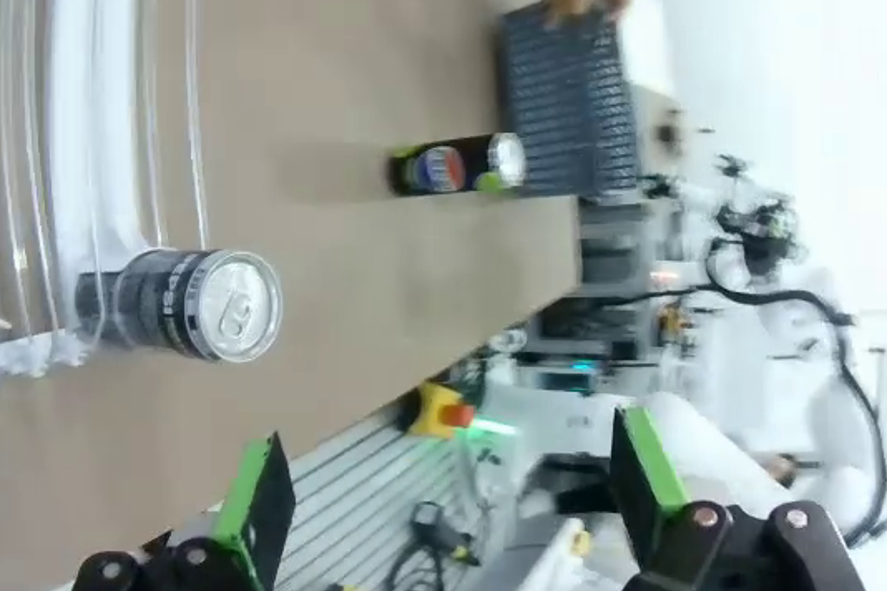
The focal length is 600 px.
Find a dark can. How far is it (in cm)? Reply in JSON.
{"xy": [487, 163], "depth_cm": 61.3}
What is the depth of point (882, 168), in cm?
351.8
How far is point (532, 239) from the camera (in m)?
0.986
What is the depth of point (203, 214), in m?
0.436
